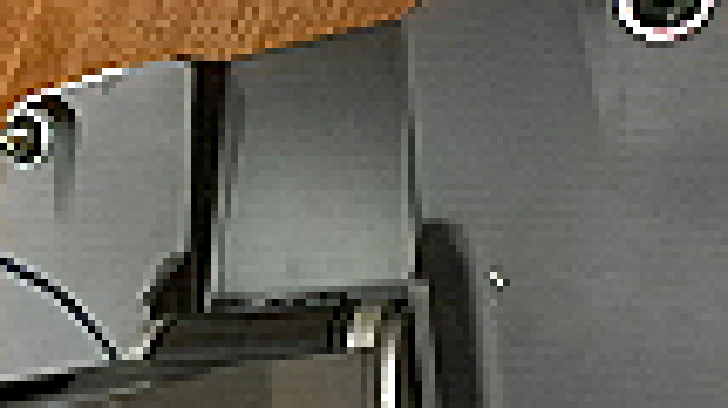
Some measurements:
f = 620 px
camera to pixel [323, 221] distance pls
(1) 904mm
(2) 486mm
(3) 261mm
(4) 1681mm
(2) 486mm

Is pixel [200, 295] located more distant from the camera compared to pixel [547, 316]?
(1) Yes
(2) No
(1) Yes

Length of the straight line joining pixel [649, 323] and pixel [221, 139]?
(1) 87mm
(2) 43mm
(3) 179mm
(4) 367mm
(4) 367mm

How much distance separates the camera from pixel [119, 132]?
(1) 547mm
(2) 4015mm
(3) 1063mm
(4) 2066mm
(1) 547mm

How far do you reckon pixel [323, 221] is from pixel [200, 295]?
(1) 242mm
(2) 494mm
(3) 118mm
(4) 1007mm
(3) 118mm

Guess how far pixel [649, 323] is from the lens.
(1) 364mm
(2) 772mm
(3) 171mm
(1) 364mm

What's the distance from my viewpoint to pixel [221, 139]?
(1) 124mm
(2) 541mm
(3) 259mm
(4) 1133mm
(2) 541mm

